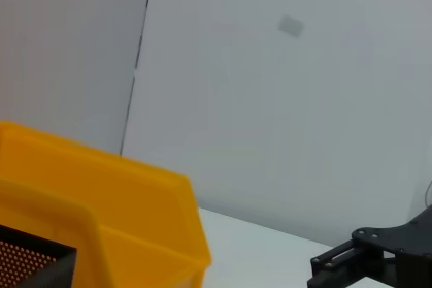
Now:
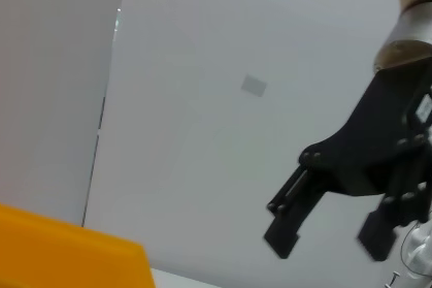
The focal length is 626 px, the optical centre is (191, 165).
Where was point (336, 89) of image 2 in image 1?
[373, 30]
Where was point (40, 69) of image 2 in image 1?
[83, 6]
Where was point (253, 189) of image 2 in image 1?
[286, 129]
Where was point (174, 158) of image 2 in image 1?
[209, 97]
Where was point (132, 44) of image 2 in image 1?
out of view
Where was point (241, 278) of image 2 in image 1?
[272, 214]
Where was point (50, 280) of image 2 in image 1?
[100, 207]
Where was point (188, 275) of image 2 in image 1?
[220, 210]
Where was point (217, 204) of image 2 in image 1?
[250, 143]
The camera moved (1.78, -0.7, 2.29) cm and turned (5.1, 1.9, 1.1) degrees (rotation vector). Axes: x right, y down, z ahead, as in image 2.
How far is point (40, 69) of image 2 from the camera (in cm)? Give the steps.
Same point in image 1: (83, 6)
Lens distortion: small
With the camera's turn undone = (83, 6) rotated by (-5.1, -1.9, -1.1) degrees = (61, 66)
Parallax in x = 61 - 40 = 21 px
Pixels from centre = 61 - 191 = -130 px
Depth = (focal length · move right - pixels from centre · move ahead) / parallax = (626 · 1.78 - (-130) · 2.29) / 21 = (1114.28 - (-297.7)) / 21 = 1411.98 / 21 = 67.2 cm
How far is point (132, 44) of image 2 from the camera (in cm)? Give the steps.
Same point in image 1: out of view, so can't triangulate
Depth ≈ 82.7 cm
